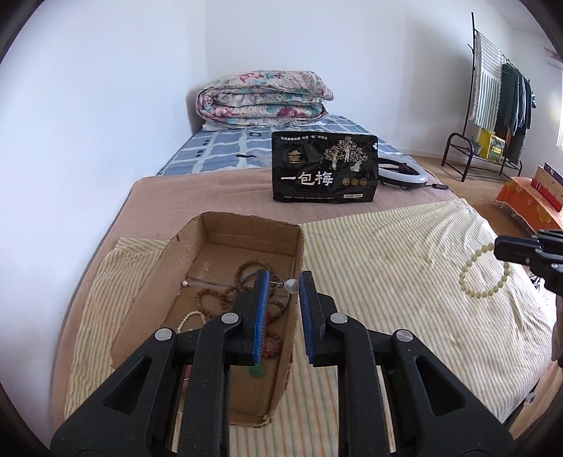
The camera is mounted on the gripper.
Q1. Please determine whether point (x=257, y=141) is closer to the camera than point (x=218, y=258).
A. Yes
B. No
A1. B

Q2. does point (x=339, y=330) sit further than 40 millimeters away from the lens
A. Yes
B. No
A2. A

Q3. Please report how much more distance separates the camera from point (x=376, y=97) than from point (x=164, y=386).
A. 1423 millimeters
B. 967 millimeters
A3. A

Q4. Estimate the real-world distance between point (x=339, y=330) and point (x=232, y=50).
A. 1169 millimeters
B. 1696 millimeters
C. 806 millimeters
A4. B

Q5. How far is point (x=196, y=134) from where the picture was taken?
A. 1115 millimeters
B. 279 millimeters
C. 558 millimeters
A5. A

